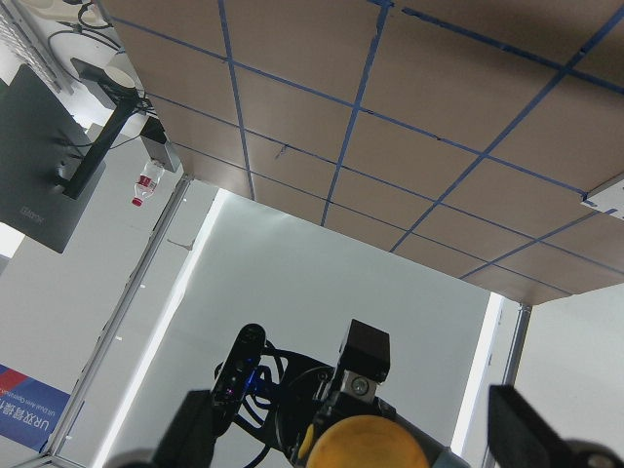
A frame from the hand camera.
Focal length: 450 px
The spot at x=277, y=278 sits 238 centimeters from the camera.
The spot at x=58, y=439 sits 122 centimeters from the camera.
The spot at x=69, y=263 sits 238 centimeters from the camera.
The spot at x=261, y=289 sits 237 centimeters from the camera.
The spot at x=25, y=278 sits 236 centimeters from the camera.
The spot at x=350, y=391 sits 24 centimeters from the camera.
